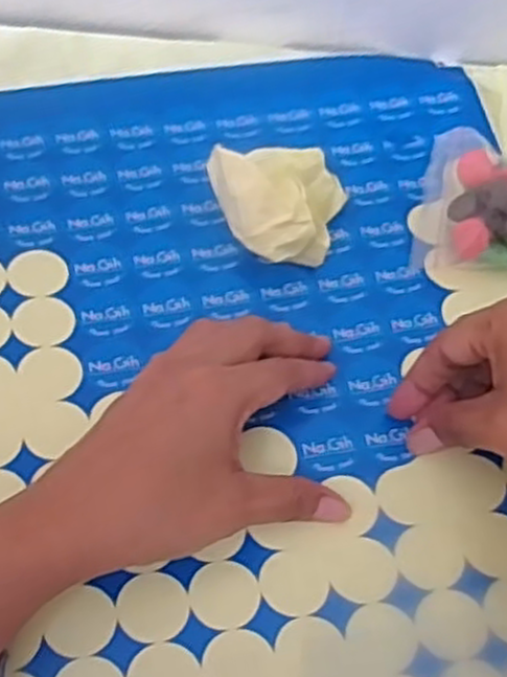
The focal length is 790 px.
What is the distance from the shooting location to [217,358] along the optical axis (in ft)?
1.095

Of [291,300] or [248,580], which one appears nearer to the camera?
[248,580]

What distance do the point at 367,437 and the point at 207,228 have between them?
5.66 inches

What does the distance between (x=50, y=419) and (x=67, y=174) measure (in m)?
0.151

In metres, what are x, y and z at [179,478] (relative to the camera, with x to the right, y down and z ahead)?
(-0.028, 0.053, 0.287)

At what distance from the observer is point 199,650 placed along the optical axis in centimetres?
29.9

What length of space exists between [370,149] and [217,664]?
0.991 ft

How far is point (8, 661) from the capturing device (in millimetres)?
288

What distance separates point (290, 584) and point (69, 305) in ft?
0.578

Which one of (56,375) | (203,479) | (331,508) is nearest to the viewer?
(203,479)

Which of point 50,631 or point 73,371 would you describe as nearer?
point 50,631

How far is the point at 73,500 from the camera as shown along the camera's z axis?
276 millimetres

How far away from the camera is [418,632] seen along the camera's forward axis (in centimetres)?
31.1

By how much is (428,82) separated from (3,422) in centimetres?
32.3

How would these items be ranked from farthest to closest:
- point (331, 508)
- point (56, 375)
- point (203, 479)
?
point (56, 375) > point (331, 508) > point (203, 479)

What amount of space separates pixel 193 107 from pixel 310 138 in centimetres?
7.0

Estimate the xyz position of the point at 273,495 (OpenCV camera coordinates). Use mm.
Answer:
(8, 66, 320)

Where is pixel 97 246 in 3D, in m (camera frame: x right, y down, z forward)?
(-0.081, -0.044, 0.419)

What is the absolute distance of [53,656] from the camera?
0.966ft

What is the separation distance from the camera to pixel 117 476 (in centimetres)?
28.2

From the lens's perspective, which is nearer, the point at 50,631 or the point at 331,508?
the point at 50,631

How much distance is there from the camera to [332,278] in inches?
16.36

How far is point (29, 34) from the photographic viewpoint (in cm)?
50.8
